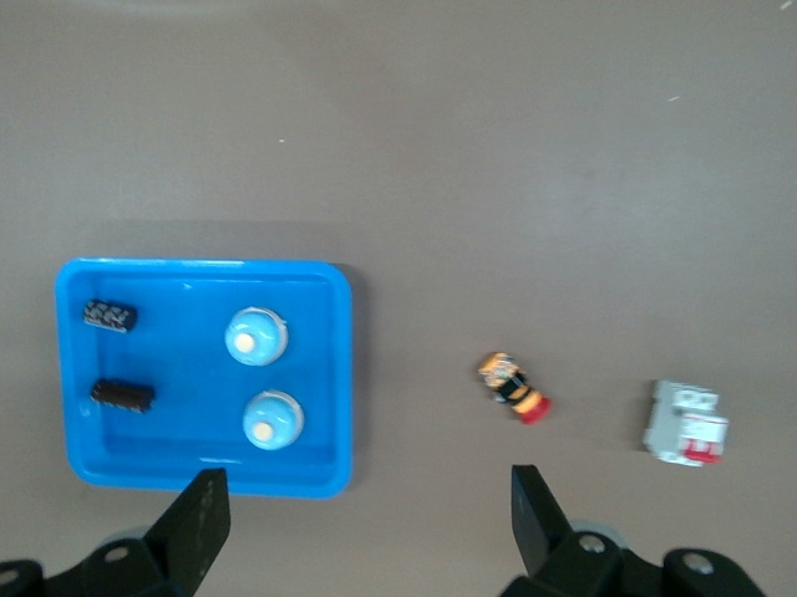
- Tell me the sideways offset of the bells relative to the end effector. I need it in cm.
= left 14
- Tell me the sideways offset of the tray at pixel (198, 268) relative to the end effector. I need it in cm.
= left 20
- How much more must the gripper move forward for its fingers to be level with the bells, in cm?
= 34
- vertical offset of the tray from the tool axis in the end effector's frame, in cm?
= up 5
- How far must you still advance to be level with the tray, in cm?
= 36
